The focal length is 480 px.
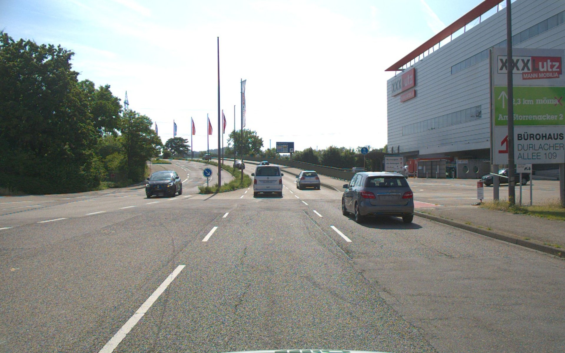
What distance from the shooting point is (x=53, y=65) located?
4580 centimetres

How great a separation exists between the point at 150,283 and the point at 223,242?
12.2ft

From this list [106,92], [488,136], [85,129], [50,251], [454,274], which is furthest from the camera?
[106,92]

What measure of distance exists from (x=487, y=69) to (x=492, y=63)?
31cm

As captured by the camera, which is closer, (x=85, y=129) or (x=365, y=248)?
(x=365, y=248)

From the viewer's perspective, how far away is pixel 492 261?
26.4ft

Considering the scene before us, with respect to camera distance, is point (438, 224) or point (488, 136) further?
point (488, 136)

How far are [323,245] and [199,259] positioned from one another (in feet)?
9.50

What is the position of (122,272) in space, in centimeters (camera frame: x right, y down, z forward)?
(-247, 141, 716)

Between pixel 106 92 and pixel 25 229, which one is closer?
pixel 25 229

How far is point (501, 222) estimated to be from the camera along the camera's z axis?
42.0 ft

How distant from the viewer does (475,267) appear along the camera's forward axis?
7473mm

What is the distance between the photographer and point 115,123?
208 ft

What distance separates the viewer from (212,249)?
927 centimetres

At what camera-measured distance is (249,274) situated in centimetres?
704

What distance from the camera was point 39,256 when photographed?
28.1 feet

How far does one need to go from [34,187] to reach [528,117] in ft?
126

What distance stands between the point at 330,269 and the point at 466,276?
6.58 feet

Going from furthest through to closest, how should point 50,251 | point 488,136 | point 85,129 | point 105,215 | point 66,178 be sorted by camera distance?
1. point 85,129
2. point 66,178
3. point 488,136
4. point 105,215
5. point 50,251

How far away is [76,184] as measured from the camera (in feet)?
151

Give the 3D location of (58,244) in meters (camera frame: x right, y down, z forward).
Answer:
(-4.82, 1.41, 10.02)

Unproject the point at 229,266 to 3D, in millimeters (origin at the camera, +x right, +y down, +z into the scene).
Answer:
(-922, 1422, 7644)

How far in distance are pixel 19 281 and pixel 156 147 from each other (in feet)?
216
